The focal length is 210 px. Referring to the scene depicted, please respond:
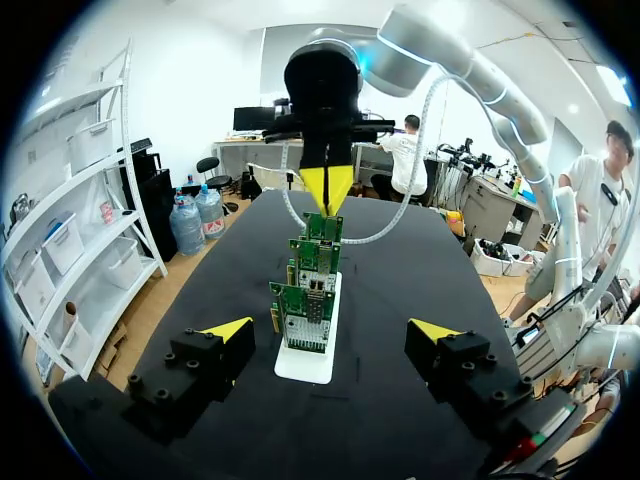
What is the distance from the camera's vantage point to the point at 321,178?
16.3 cm

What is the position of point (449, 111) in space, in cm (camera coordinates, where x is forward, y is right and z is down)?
(221.2, 171.9, -191.2)

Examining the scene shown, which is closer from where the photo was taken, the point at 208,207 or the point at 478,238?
the point at 208,207

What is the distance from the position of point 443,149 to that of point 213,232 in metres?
2.643

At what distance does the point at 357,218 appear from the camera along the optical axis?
0.642 metres

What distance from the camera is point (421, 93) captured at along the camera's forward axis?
7.088 ft

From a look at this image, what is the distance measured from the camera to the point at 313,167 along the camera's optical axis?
167 mm

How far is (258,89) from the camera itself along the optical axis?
246.2cm

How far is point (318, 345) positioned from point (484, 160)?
2.297 m

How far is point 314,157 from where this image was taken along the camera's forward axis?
0.176 meters

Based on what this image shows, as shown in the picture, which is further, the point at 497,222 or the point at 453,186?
the point at 453,186

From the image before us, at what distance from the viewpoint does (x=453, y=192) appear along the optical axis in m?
2.179

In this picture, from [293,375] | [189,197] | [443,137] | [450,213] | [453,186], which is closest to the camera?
[293,375]

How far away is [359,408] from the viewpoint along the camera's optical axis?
21.5cm

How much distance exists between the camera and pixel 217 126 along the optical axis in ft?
7.097

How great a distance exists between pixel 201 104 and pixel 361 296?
2.694 metres

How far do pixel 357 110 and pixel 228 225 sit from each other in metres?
2.088

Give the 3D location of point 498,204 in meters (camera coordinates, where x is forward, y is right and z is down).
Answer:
(1.489, 1.591, -0.379)

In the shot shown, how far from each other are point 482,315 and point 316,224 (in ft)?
1.292

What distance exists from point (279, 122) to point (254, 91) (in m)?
3.359

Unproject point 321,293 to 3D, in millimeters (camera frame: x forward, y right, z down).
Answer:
(191, -8, 45)

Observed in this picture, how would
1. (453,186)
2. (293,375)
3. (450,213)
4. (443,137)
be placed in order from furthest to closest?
(443,137) → (453,186) → (450,213) → (293,375)

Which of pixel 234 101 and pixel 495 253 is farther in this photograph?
pixel 234 101
